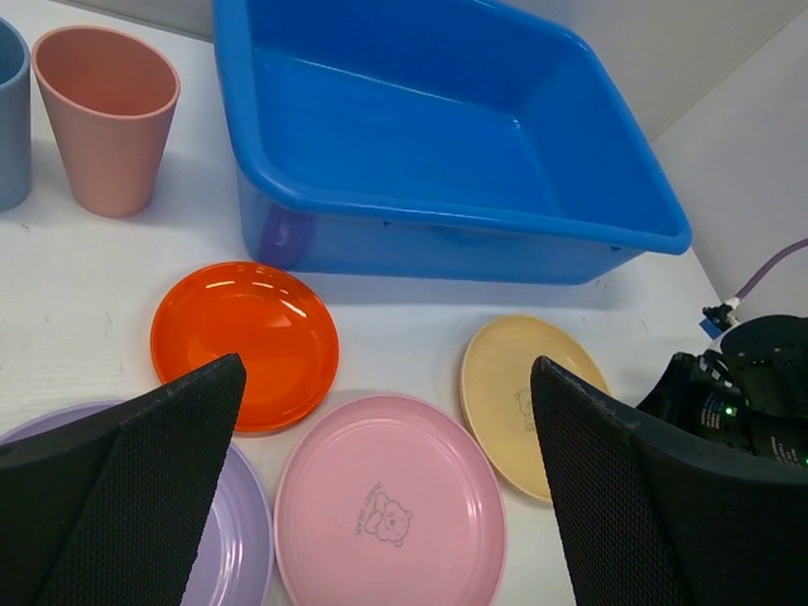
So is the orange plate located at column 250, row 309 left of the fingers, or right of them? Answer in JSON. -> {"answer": "left"}
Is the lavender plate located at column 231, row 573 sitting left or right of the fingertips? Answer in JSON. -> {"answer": "left"}
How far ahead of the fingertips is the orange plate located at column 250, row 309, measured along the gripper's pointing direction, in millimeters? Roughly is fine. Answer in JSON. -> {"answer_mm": 187}
